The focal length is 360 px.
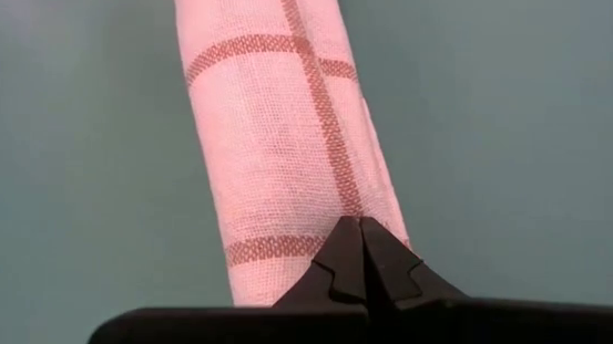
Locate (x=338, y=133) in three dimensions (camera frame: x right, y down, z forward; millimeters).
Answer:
(11, -13, 120)

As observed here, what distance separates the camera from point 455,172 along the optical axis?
0.13 m

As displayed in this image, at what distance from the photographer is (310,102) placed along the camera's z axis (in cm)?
12.1

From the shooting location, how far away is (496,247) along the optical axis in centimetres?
11.4

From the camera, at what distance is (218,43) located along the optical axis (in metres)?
0.12

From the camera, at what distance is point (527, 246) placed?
11.1 cm

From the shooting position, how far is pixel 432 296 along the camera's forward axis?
0.197 ft

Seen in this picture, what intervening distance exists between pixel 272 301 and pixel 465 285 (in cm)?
6.1

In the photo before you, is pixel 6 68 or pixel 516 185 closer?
pixel 516 185

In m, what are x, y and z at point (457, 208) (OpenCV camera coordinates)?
(0.052, 0.013, 0.123)

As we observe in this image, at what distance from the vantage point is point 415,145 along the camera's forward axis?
13.7 centimetres

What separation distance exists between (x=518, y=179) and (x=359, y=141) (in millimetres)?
56

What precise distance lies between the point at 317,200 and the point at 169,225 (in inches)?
3.31

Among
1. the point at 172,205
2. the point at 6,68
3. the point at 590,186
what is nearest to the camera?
the point at 590,186

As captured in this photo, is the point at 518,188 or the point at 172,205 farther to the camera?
the point at 172,205

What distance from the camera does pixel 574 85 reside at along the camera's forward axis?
12.6cm

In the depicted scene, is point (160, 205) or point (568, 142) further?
point (160, 205)

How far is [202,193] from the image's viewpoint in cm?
16.4

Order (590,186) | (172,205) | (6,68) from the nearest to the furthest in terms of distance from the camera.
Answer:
(590,186) → (172,205) → (6,68)

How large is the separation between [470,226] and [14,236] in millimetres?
225

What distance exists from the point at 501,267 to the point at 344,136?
0.07 metres

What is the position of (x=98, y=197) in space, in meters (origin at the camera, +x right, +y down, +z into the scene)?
(-0.106, 0.013, 0.184)

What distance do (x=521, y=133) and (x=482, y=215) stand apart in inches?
1.34
